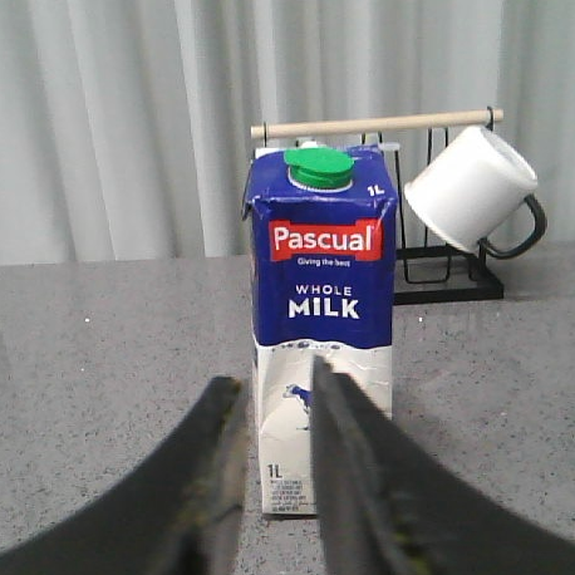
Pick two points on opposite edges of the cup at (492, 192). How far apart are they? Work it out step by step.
True size ≈ 10.1 cm
Edge pixels: (443, 239), (525, 162)
Apparent size = √((525 − 443)² + (239 − 162)²) = 112 px
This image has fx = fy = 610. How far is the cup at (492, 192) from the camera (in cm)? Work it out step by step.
Depth = focal length × true size / apparent size = 610 × 10.1 / 112 = 55.0 cm
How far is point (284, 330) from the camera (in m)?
0.31
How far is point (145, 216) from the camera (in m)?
0.77
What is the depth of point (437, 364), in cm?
50.8
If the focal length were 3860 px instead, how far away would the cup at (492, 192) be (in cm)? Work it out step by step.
Depth = focal length × true size / apparent size = 3860 × 10.1 / 112 = 348.1 cm
